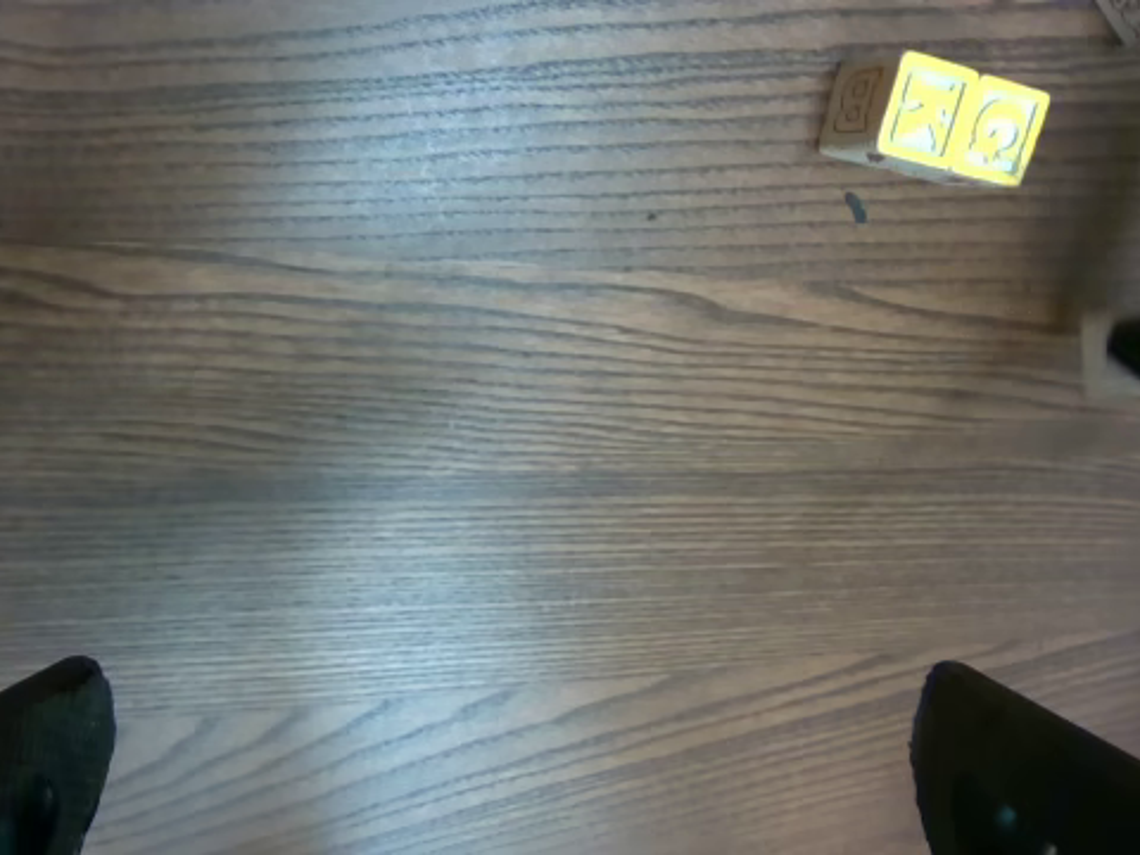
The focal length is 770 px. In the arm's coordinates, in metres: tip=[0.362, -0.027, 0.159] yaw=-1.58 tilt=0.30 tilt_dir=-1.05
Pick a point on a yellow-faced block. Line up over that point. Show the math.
Yellow-faced block: pixel (1003, 115)
Going straight down, the gripper lands at: (367, 380)
Error right in the picture ≈ 0.201 m
Error up in the picture ≈ 0.085 m
Picture right, in the arm's axes = (cos(yaw), sin(yaw)) = (cos(-1.58), sin(-1.58)) = (-0.009, -1.000)
Picture up, in the arm's axes = (-sin(yaw), cos(yaw)) = (1.000, -0.009)
Move = error right × picture right + error up × picture up = 0.201 × (-0.009, -1.000) + 0.085 × (1.000, -0.009) = (0.083, -0.202) m
Goal = tip + move = (0.362, -0.027) + (0.083, -0.202) = (0.445, -0.229) m
Distance to move = √(0.083² + (-0.202)²) = 0.218 m
Already lined up (within 0.02 m)? 0.218 ≥ 0.02, so no
